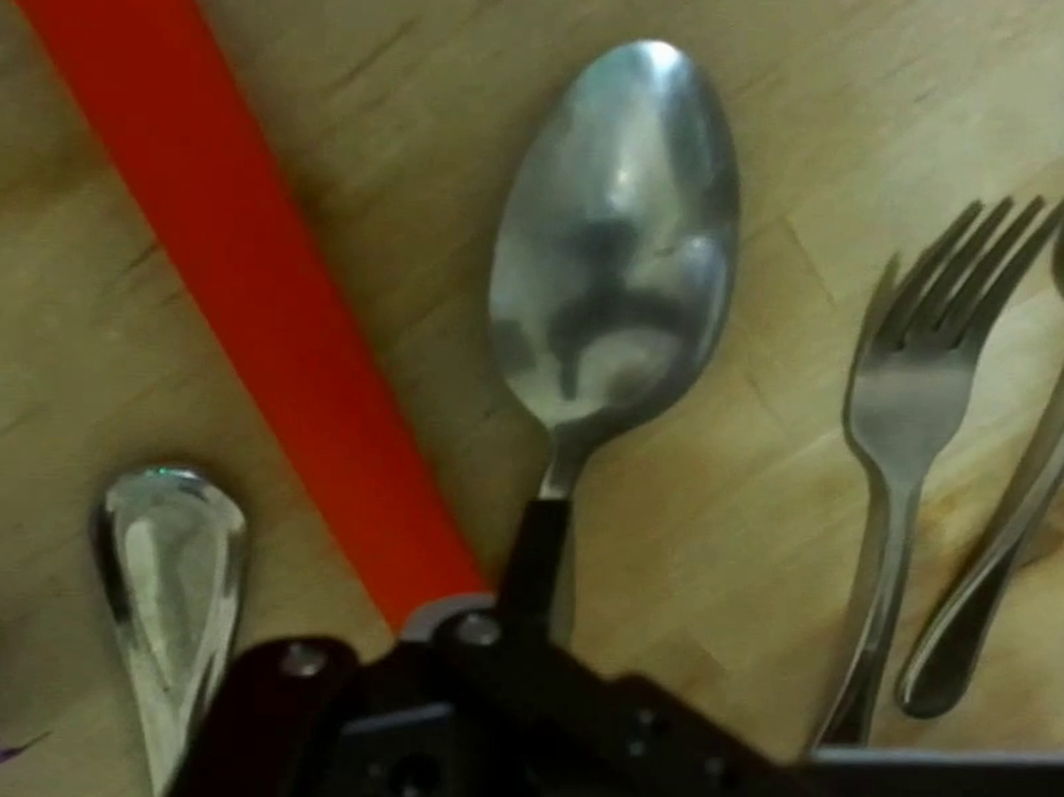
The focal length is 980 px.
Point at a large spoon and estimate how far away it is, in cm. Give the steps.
Position in the image: (614, 268)
Edges: (491, 321), (709, 356)
Span in pixels = sqrt((709 - 491)^2 + (356 - 321)^2) = 221 px
True span ≈ 3.7 cm
Depth = focal length * true span / span in pixels = 980 * 3.7 / 221 = 16.4 cm
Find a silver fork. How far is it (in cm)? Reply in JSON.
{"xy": [929, 322], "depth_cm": 19.1}
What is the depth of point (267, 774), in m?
0.090
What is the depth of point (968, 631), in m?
0.239
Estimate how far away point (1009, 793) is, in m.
0.091
